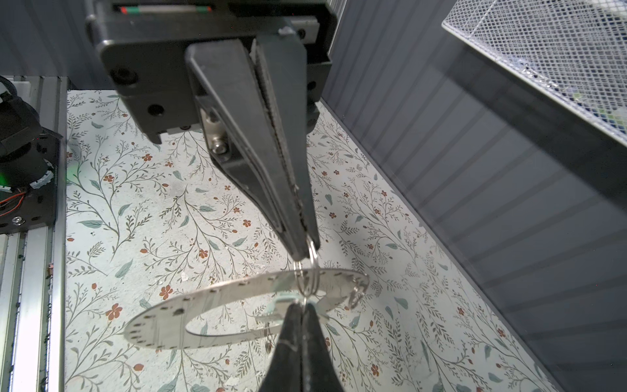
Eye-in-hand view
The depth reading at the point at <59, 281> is 313mm.
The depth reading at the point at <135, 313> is 315mm.
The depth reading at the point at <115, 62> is 74mm.
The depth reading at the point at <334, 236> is 490mm.
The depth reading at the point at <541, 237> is 433mm.
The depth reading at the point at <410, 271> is 492mm.
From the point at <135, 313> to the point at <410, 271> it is 514mm.
